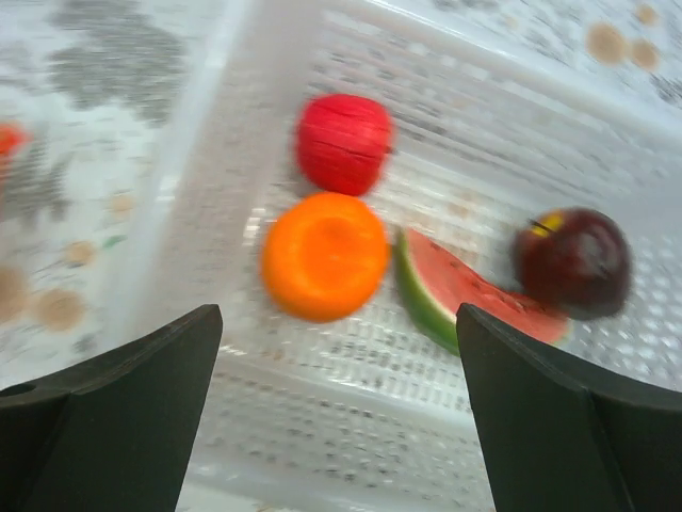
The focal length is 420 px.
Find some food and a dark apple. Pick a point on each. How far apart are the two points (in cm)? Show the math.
Food: pixel (327, 251), depth ≈ 25.5 cm
Dark apple: pixel (571, 253), depth ≈ 26.7 cm
Offset in the image plane ≈ 15.6 cm
Depth offset = 26.7 − 25.5 = 1.2 cm
Total distance = √(offset in the image plane² + depth offset²) = √(15.6² + 1.2²) = 15.6 cm
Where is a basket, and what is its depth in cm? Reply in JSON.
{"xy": [344, 415], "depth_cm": 30.5}
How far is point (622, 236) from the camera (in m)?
0.279
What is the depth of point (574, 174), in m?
0.307
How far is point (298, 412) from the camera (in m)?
0.300
